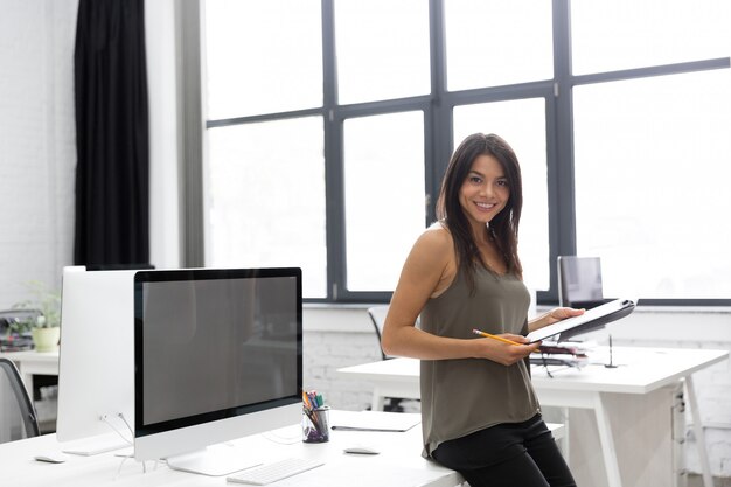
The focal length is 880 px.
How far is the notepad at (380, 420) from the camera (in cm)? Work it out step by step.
Edges: (329, 420), (420, 423)
Actual size: about 25.5 cm
Size in the image = sqrt((420 - 329)^2 + (423 - 420)^2) = 91 px
Depth = focal length * actual size / size in the image = 880 * 25.5 / 91 = 246.6 cm
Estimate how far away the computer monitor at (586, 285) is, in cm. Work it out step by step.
Edges: (586, 256), (586, 309)
Actual size: about 22.1 cm
Size in the image = 309 - 256 = 53 px
Depth = focal length * actual size / size in the image = 880 * 22.1 / 53 = 366.9 cm
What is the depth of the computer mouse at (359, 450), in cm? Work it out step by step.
Edges: (343, 449), (380, 452)
Actual size: about 8.8 cm
Size in the image = sqrt((380 - 343)^2 + (452 - 449)^2) = 37 px
Depth = focal length * actual size / size in the image = 880 * 8.8 / 37 = 209.3 cm
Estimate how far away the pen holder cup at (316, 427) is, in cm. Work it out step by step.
Edges: (316, 408), (316, 443)
Actual size: about 8.9 cm
Size in the image = 443 - 408 = 35 px
Depth = focal length * actual size / size in the image = 880 * 8.9 / 35 = 223.8 cm
